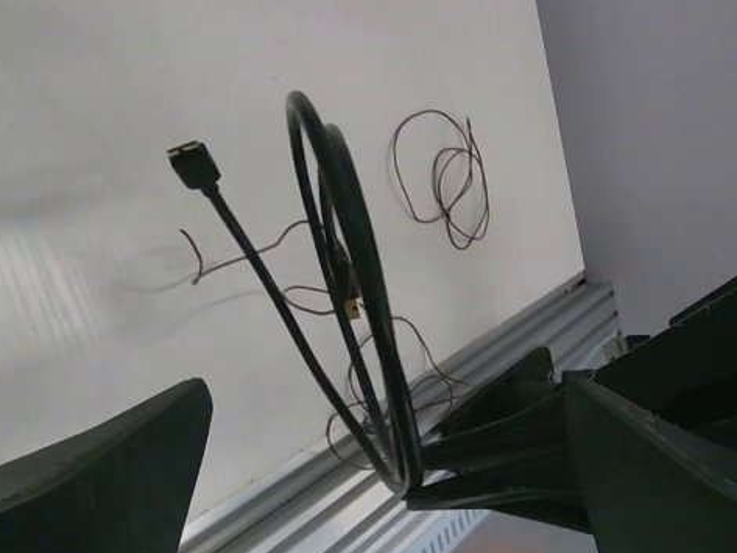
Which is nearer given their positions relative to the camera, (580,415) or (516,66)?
(580,415)

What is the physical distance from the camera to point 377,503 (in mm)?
486

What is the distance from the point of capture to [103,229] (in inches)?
13.89

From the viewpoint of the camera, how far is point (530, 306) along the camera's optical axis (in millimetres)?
680

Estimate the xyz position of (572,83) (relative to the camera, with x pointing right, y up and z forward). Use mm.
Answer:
(262, 246, 788)

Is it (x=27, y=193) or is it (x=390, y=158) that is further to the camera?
(x=390, y=158)

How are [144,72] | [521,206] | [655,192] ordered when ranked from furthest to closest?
1. [655,192]
2. [521,206]
3. [144,72]

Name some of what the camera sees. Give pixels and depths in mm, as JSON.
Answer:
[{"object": "table", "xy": [443, 176], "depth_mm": 580}]

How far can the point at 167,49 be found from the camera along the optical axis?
1.281ft

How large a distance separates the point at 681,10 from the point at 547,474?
2.265 ft

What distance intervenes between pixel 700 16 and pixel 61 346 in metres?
0.71

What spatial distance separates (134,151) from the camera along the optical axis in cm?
37.0

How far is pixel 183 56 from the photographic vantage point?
15.66 inches

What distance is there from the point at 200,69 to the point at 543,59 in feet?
1.53

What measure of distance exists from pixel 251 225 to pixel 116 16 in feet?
0.47

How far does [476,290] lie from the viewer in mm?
607

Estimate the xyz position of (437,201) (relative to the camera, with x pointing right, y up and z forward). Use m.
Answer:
(0.064, 0.068, 0.570)

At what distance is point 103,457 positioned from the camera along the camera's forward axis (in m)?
0.10
